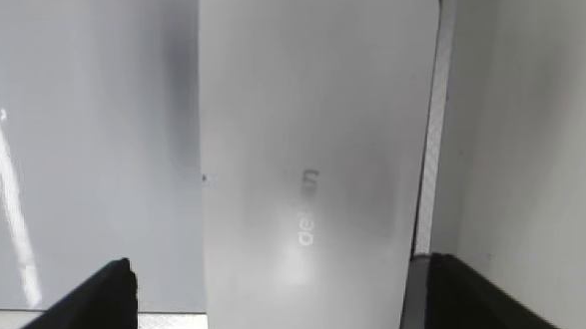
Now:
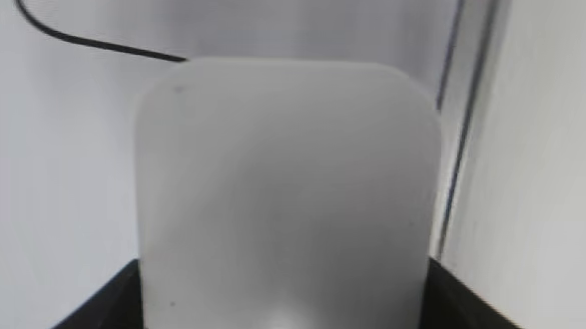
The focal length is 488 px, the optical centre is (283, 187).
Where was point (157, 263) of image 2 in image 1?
moved
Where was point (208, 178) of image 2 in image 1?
out of view
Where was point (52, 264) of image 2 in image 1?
out of view
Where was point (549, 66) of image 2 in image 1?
out of view
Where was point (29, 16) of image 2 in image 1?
out of view
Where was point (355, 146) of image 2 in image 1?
out of view
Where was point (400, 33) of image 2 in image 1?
out of view
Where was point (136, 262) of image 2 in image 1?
on the gripper
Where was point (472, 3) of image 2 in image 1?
out of view
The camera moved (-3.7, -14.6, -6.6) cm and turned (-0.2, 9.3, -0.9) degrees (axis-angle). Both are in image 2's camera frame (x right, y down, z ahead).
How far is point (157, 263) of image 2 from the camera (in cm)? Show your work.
In image 1: it moved, so can't triangulate
Depth ~ 10.3 cm
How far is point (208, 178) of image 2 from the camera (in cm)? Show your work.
In image 1: out of view, so can't triangulate
Depth ~ 9.7 cm
